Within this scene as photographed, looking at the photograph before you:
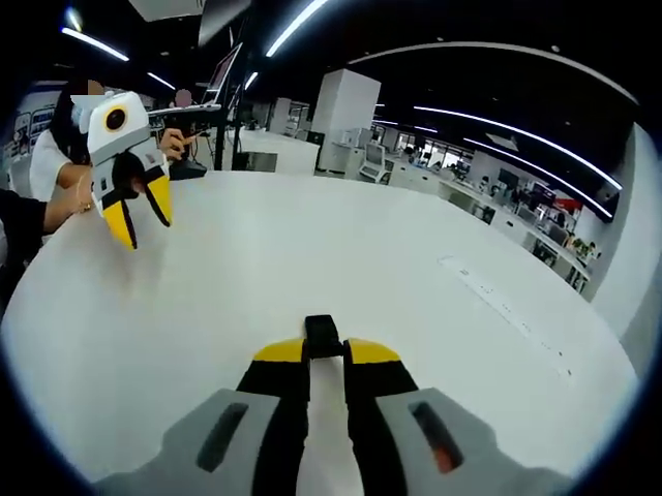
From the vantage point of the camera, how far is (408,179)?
2738 mm

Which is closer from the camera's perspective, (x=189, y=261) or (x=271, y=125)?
(x=189, y=261)

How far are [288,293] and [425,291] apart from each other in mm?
142

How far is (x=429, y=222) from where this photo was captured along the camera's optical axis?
46.5 centimetres

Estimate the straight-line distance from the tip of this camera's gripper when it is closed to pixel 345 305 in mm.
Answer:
49

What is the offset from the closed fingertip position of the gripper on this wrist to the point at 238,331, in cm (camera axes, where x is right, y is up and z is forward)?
(-7.3, 0.0, 0.2)

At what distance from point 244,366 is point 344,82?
512.8cm

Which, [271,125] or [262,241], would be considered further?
[271,125]

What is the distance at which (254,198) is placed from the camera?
35.4 cm

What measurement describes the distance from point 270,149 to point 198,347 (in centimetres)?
198.8

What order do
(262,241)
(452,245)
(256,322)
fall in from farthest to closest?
1. (452,245)
2. (262,241)
3. (256,322)

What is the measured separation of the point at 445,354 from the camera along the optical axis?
0.461 feet

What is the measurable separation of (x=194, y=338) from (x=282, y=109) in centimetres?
577.8

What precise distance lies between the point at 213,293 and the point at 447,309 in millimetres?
215

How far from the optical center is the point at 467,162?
433.9cm

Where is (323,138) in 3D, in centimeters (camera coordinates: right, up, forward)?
(-16.8, 236.9, 436.3)

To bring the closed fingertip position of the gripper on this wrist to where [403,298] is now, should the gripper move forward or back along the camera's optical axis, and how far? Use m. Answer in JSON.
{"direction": "forward", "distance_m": 0.071}

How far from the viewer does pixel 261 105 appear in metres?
4.39

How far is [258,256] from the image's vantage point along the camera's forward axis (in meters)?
0.21

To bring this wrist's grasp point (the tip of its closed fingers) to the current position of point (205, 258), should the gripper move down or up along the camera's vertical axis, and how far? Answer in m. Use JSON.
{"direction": "up", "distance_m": 0.044}

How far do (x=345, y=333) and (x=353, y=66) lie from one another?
5.30 metres

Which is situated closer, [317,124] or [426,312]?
[426,312]

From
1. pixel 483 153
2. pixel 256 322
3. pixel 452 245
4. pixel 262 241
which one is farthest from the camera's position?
pixel 483 153

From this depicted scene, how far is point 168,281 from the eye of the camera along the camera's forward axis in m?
0.15

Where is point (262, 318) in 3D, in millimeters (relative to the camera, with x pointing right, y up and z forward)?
(-49, -51, 144)

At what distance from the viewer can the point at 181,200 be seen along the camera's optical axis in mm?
289

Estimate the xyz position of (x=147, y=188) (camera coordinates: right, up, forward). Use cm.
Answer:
(-15.5, 5.0, 13.2)
